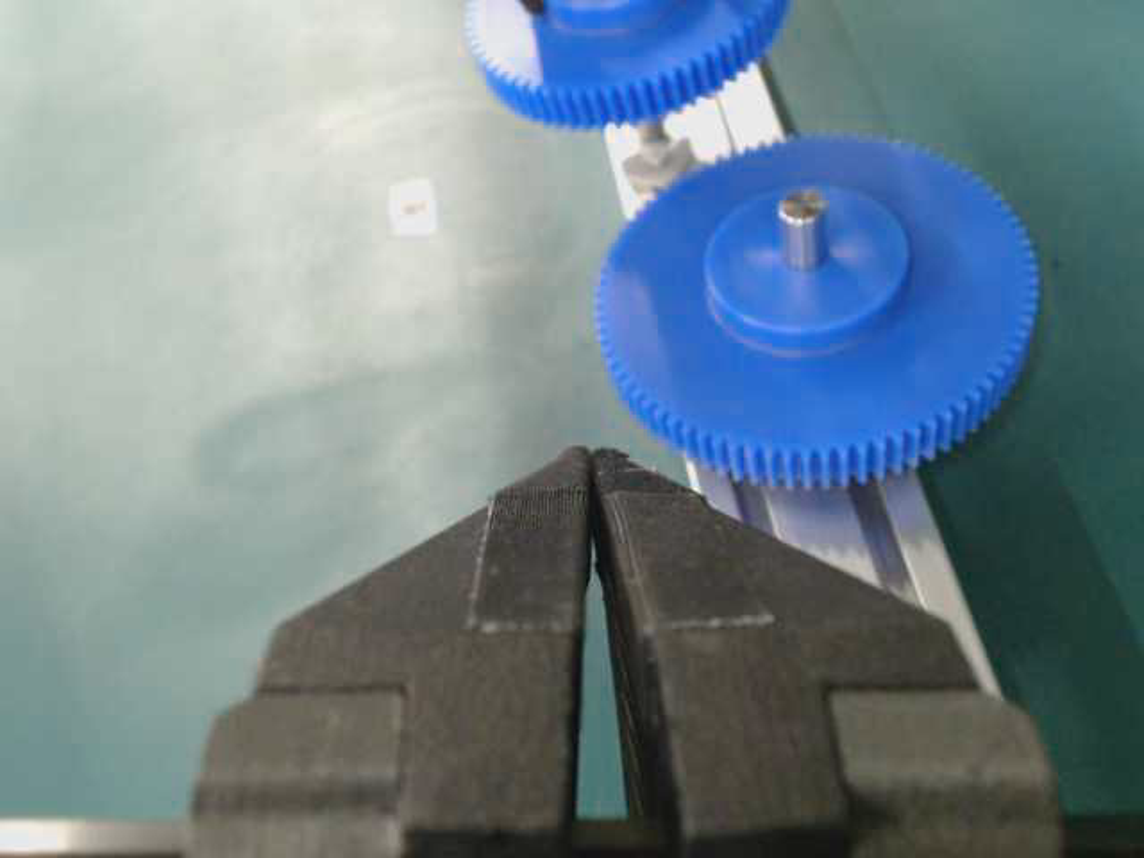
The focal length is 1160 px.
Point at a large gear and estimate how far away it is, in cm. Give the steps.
Location: (835, 374)
Edges: (597, 311), (1035, 311)
Size in pixels = 1035 - 597 = 438 px
Actual size ~ 12.8 cm
Depth = focal length * actual size / size in pixels = 1160 * 12.8 / 438 = 33.9 cm
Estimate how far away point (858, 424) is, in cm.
31.8
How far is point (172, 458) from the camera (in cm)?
45.1
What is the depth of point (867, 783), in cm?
7.6
